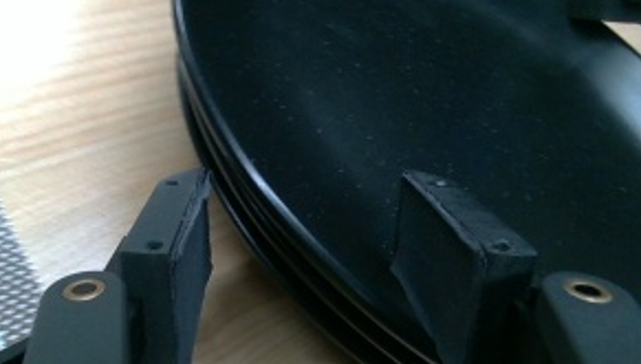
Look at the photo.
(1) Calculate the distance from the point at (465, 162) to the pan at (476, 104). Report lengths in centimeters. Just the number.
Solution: 3.5
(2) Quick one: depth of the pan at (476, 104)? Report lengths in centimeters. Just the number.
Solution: 20.9
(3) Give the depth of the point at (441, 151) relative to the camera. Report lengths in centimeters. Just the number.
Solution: 18.5
